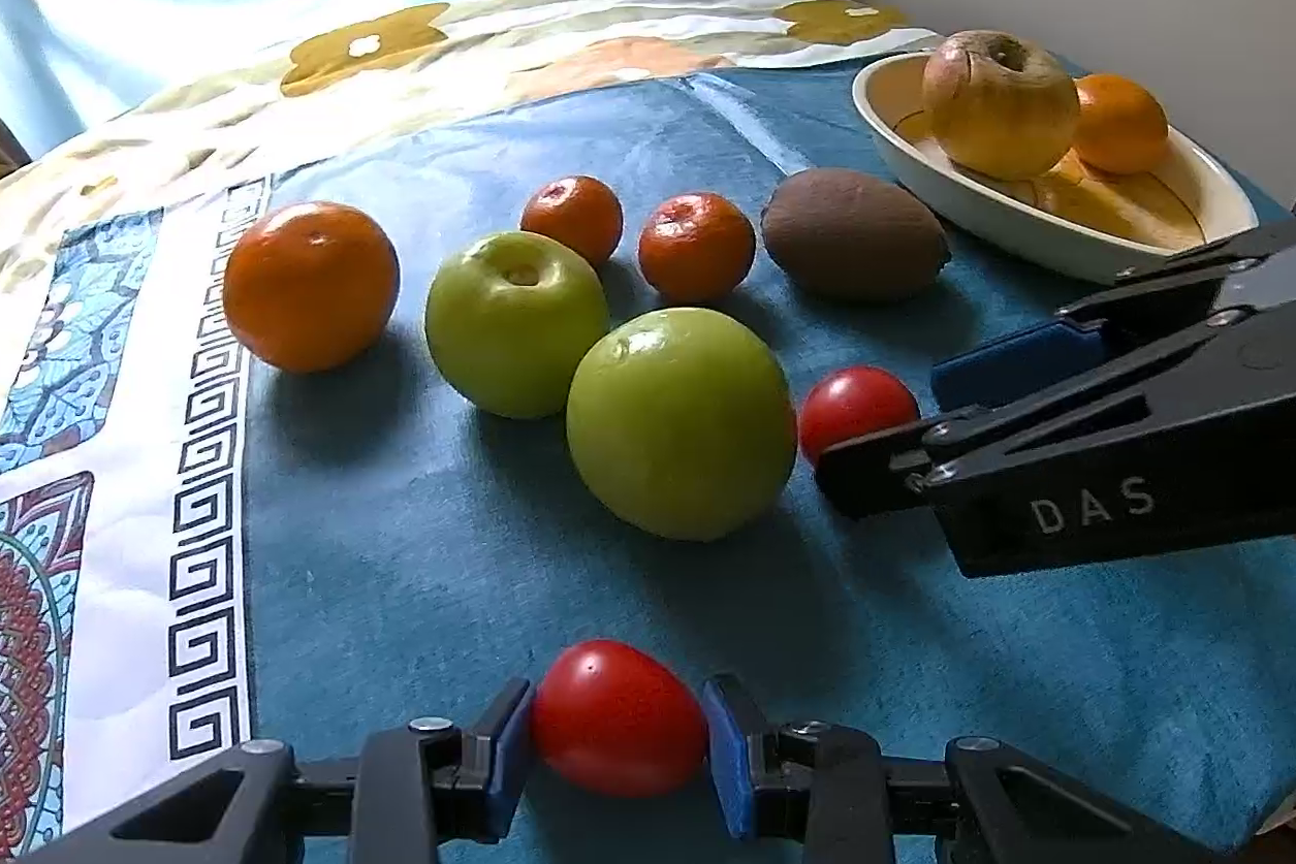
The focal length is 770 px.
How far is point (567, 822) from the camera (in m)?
0.157
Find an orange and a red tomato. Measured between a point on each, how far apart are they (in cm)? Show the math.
Orange: at (311, 284), depth ≈ 21.9 cm
Red tomato: at (614, 722), depth ≈ 13.5 cm
Difference across the image ≈ 14.6 cm
Depth difference = 21.9 - 13.5 = 8.4 cm
Straight-line distance = √(difference across the image² + depth difference²) = √(14.6² + 8.4²) = 16.8 cm
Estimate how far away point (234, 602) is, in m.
0.196
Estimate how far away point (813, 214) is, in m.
0.238
